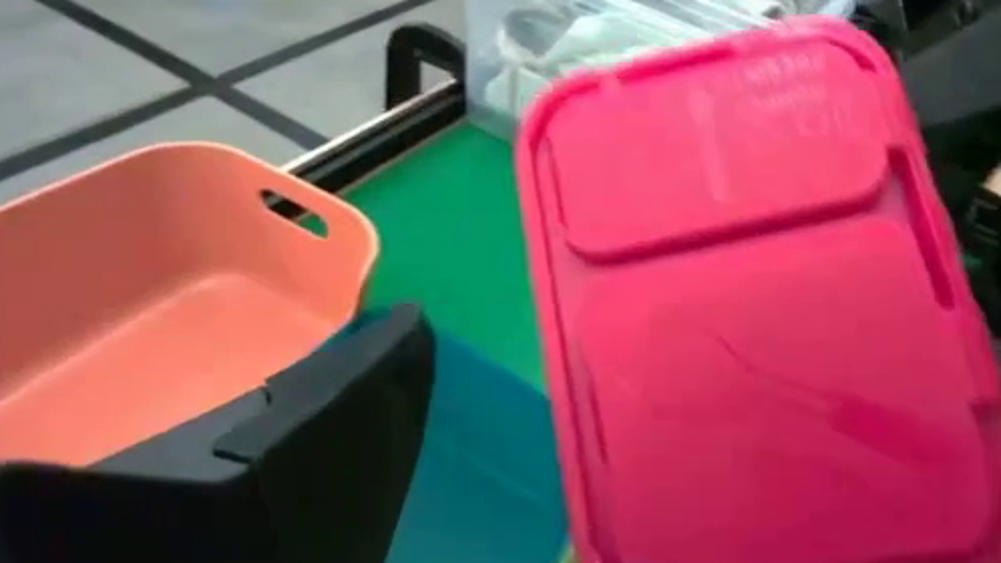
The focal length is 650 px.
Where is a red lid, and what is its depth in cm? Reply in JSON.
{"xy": [792, 445], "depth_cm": 6.3}
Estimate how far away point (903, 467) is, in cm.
6.2
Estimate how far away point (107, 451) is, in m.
0.288
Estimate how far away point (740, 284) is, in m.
0.066
